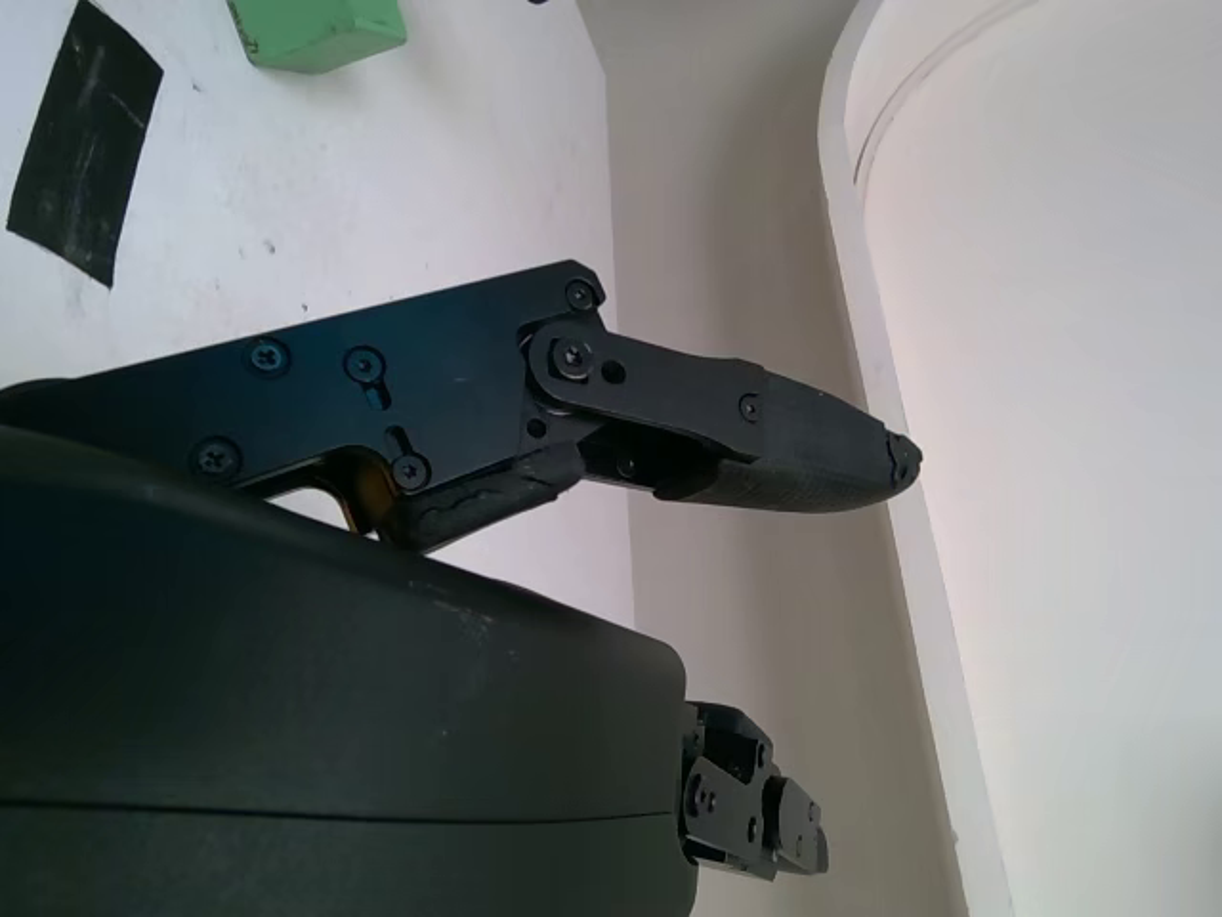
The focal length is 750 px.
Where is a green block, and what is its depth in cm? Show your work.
Position in the image: (316, 35)
Edge pixels: (241, 37), (405, 37)
Size in the image = 405 − 241 = 164 px
Actual size ≈ 6.2 cm
Depth = focal length × actual size ÷ size in the image = 750 × 6.2 ÷ 164 = 28.4 cm
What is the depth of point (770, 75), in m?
1.026
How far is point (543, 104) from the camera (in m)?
0.681
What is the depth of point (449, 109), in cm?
46.7
